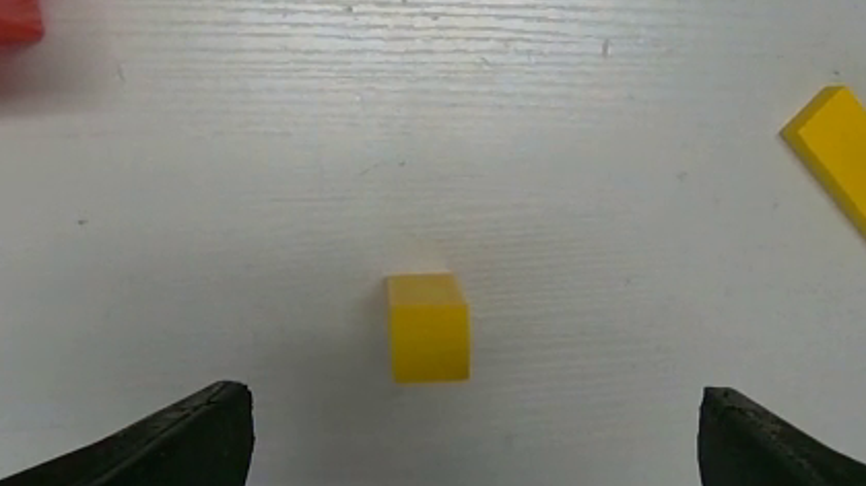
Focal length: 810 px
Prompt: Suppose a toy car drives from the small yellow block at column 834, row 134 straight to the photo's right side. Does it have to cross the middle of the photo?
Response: no

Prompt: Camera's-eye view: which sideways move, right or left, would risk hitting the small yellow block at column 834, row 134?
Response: right

